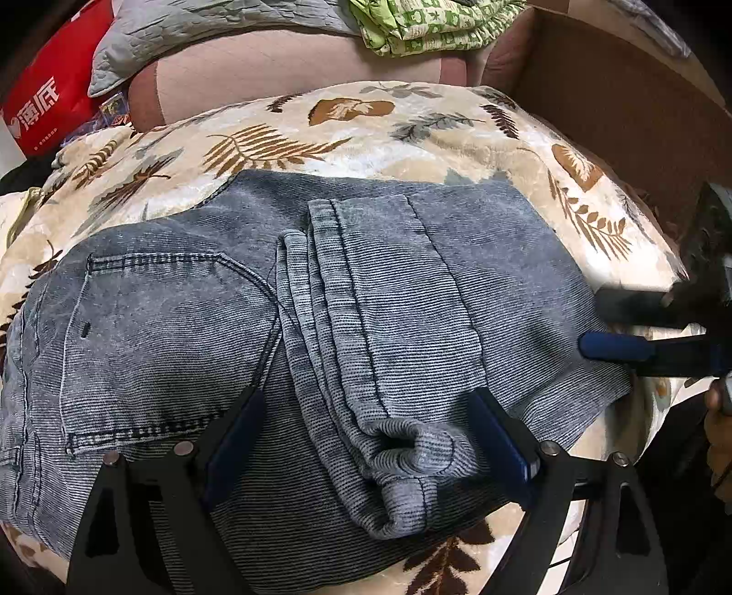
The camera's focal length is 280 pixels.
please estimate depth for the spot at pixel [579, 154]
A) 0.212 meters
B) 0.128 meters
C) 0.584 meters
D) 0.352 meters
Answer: D
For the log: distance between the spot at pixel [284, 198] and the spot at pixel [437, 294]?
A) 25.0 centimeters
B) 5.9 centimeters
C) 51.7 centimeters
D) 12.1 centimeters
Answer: D
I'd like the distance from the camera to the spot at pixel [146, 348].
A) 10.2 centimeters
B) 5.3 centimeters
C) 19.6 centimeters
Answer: A
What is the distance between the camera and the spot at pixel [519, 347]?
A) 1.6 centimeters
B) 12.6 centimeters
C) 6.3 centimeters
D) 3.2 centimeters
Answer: B
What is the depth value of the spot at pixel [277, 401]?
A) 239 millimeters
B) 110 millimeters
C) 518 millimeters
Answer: B
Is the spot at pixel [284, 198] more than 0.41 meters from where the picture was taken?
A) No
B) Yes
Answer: A
